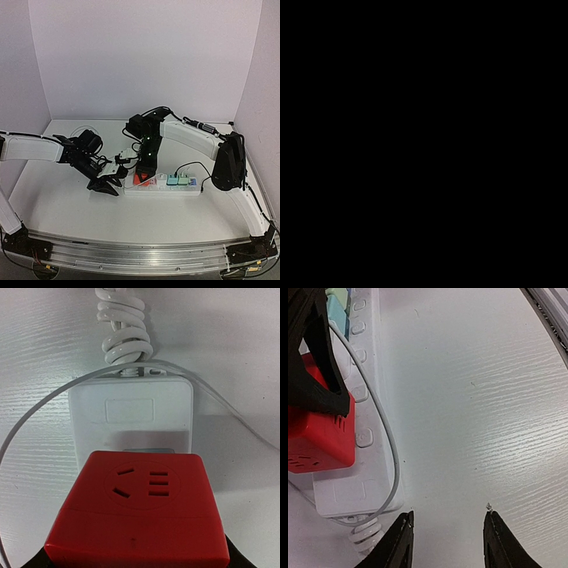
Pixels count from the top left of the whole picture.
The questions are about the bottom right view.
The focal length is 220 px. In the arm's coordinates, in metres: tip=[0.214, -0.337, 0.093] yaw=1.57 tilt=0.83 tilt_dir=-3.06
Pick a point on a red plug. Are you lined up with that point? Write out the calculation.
Red plug: pixel (301, 435)
Where the gripper would land, going straight down: (457, 510)
Error right in the picture ≈ -0.072 m
Error up in the picture ≈ 0.037 m
Picture right, in the arm's axes = (cos(yaw), sin(yaw)) = (cos(1.57), sin(1.57)) = (0.001, 1.000)
Picture up, in the arm's axes = (-sin(yaw), cos(yaw)) = (-1.000, 0.001)
Move = error right × picture right + error up × picture up = -0.072 × (0.001, 1.000) + 0.037 × (-1.000, 0.001) = (-0.037, -0.072) m
Target = tip + move = (0.214, -0.337) + (-0.037, -0.072) = (0.177, -0.409) m
Length of the move = √((-0.037)² + (-0.072)²) = 0.081 m
Lined up (within 0.02 m)? 0.081 ≥ 0.02, so no
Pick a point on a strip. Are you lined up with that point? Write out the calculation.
Strip: pixel (365, 389)
Where the gripper would land, going straight down: (457, 510)
Error right in the picture ≈ -0.082 m
Error up in the picture ≈ 0.103 m
Picture right, in the arm's axes = (cos(yaw), sin(yaw)) = (cos(1.57), sin(1.57)) = (0.001, 1.000)
Picture up, in the arm's axes = (-sin(yaw), cos(yaw)) = (-1.000, 0.001)
Move = error right × picture right + error up × picture up = -0.082 × (0.001, 1.000) + 0.103 × (-1.000, 0.001) = (-0.103, -0.082) m
Target = tip + move = (0.214, -0.337) + (-0.103, -0.082) = (0.111, -0.419) m
Length of the move = √((-0.103)² + (-0.082)²) = 0.132 m
Lined up (within 0.02 m)? 0.132 ≥ 0.02, so no
